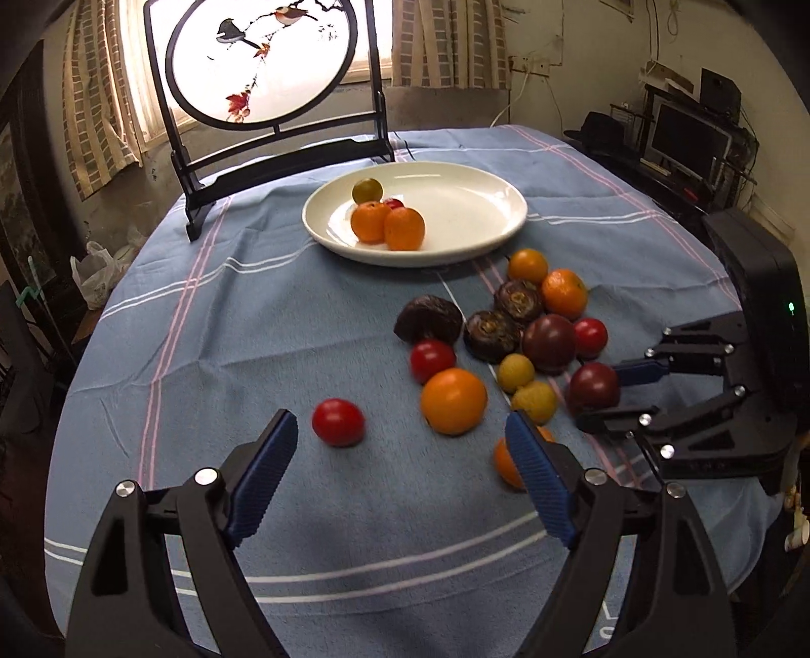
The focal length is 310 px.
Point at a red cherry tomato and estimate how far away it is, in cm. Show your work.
Position in the image: (338, 421)
Edge pixels: (311, 423), (365, 423)
Apparent span = 365 - 311 = 54 px
True span ~ 3.2 cm
Depth = focal length * true span / apparent span = 310 * 3.2 / 54 = 18.4 cm
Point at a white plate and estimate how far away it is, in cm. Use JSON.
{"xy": [486, 222], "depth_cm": 33.0}
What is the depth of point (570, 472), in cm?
7.3
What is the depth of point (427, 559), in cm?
13.1
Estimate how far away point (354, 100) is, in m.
0.90
